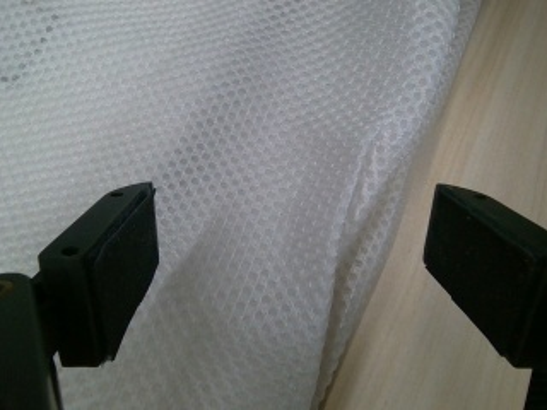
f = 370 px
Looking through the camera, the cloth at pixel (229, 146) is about 0.144 metres away.
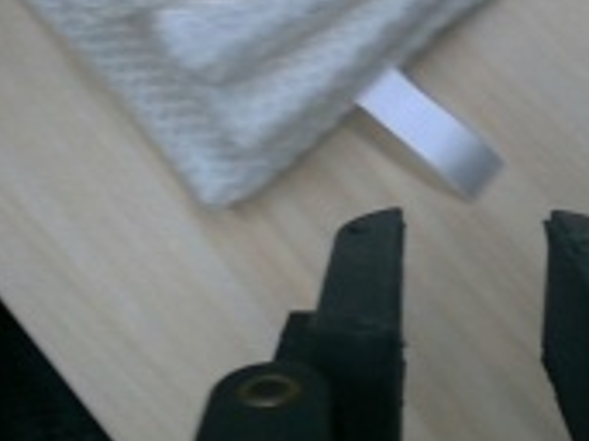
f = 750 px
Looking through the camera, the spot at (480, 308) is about 0.143 metres away.
